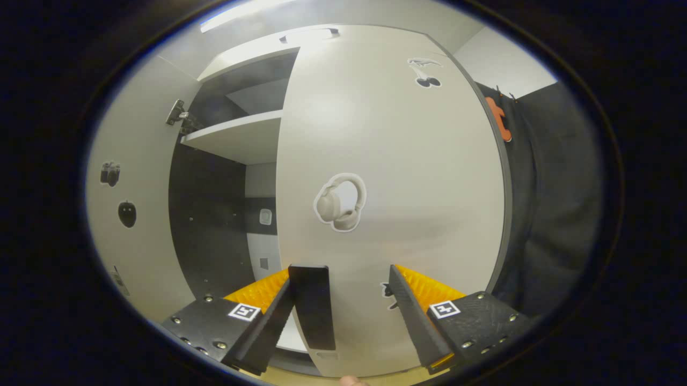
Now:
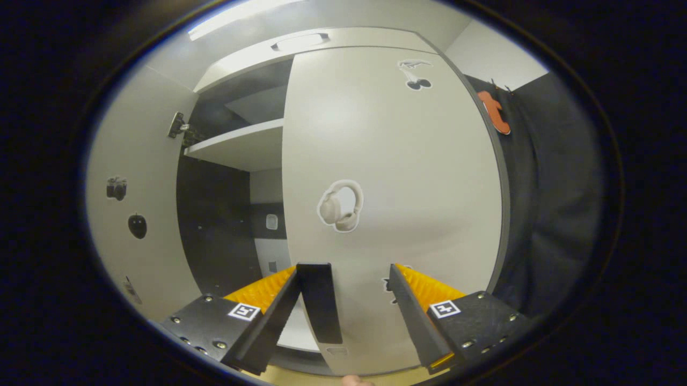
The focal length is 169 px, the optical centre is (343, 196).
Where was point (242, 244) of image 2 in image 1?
[234, 239]
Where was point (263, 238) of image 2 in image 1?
[255, 233]
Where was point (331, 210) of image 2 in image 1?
[330, 206]
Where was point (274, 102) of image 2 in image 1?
[275, 93]
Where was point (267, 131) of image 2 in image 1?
[265, 121]
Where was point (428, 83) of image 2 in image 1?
[437, 82]
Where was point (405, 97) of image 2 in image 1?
[412, 95]
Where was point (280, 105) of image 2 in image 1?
[280, 97]
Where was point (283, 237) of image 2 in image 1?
[275, 233]
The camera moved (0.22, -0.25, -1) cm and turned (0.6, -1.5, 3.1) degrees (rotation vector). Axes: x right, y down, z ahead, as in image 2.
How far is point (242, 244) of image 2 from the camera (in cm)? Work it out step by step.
Same point in image 1: (234, 239)
Lens distortion: too large to triangulate
Depth by eye ≈ 39.1 cm
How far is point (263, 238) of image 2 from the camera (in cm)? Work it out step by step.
Same point in image 1: (255, 233)
Lens distortion: too large to triangulate
Depth by eye ≈ 45.7 cm
